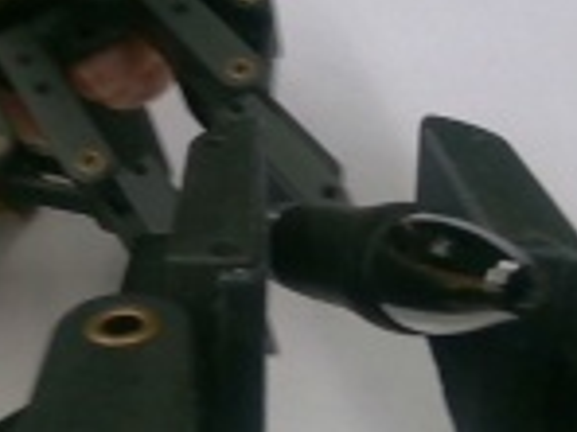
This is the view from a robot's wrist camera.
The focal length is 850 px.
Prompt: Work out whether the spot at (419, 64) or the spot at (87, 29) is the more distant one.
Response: spot at (419, 64)

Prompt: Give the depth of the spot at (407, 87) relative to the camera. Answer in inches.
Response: 13.1

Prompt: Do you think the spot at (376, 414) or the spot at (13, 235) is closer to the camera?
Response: spot at (376, 414)

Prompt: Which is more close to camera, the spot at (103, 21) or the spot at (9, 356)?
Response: spot at (103, 21)

